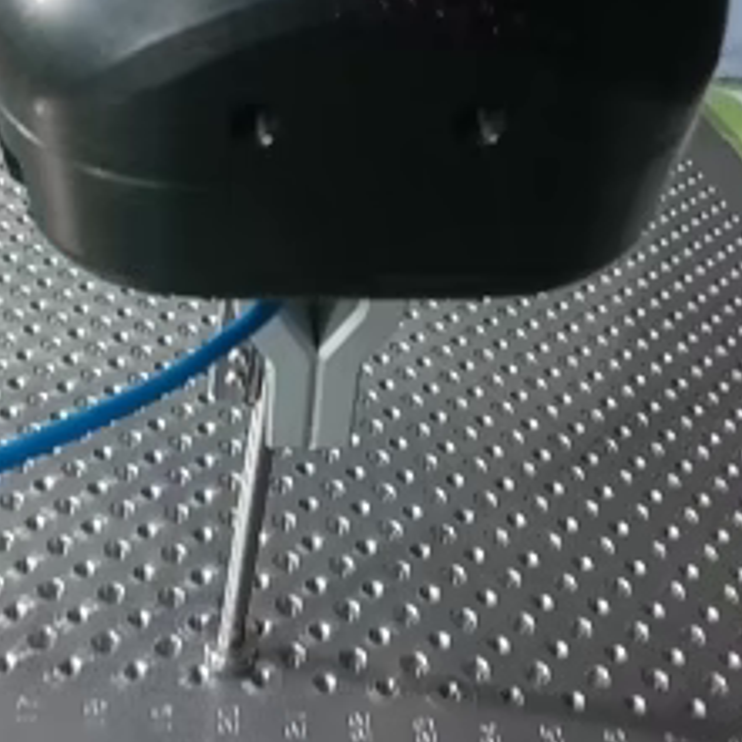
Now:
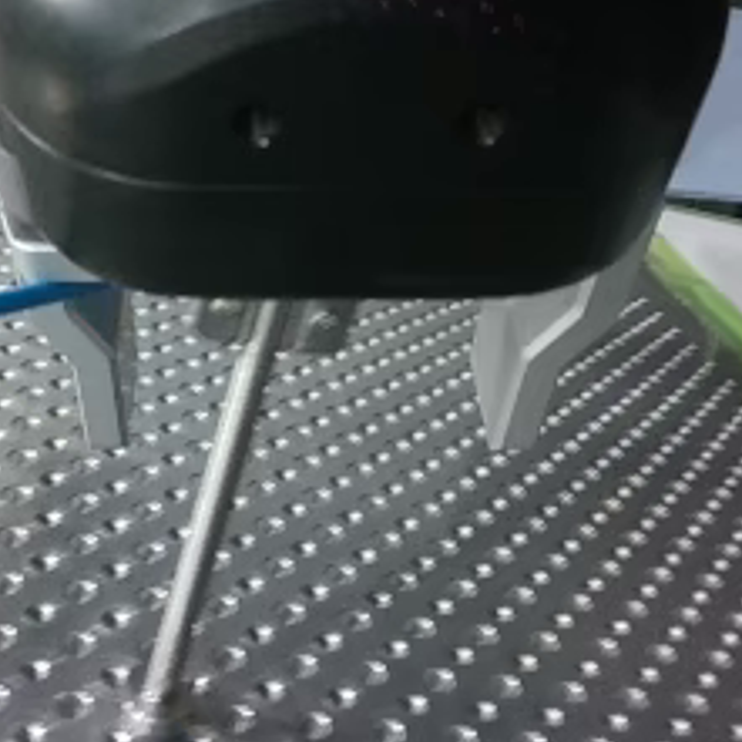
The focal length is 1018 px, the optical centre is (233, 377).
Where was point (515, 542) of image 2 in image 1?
[555, 490]
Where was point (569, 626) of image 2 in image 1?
[590, 568]
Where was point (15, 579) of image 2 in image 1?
[125, 545]
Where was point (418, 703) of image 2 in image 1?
[444, 640]
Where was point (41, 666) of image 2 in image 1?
[145, 616]
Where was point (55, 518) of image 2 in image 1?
[156, 489]
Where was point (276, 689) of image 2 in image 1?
[327, 630]
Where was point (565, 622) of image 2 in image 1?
[589, 564]
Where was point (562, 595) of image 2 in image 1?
[589, 540]
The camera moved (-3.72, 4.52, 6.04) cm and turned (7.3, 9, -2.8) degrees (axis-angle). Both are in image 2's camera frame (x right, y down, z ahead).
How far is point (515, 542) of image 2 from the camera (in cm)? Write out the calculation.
In image 1: (555, 490)
Lens distortion: small
With the camera's turn undone = (555, 490) rotated by (-7.3, -9, 2.8) degrees = (382, 629)
Parallax in x = 382 - 515 = -133 px
Pixels from centre = 382 - 233 = 149 px
Depth = (focal length * move right - pixels from centre * move ahead) / parallax = (1018 * (-3.72) - 149 * 6.04) / (-133) = (-3786.96 - 899.96) / (-133) = -4686.92 / (-133) = 35.2 cm
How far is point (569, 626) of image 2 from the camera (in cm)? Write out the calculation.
In image 1: (590, 568)
Lens distortion: small
With the camera's turn undone = (590, 568) rotated by (-7.3, -9, 2.8) degrees = (414, 709)
Parallax in x = 414 - 569 = -155 px
Pixels from centre = 414 - 233 = 181 px
Depth = (focal length * move right - pixels from centre * move ahead) / parallax = (1018 * (-3.72) - 181 * 6.04) / (-155) = (-3786.96 - 1093.24) / (-155) = -4880.2 / (-155) = 31.5 cm
